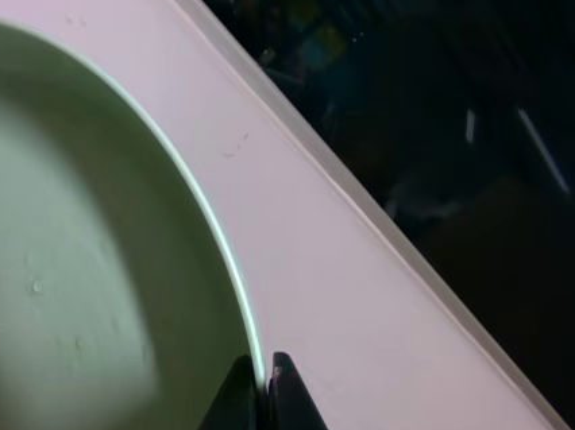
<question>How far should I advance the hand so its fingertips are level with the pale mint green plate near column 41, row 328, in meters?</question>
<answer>Approx. 0.039m.</answer>
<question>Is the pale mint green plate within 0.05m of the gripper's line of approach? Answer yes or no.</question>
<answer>No</answer>
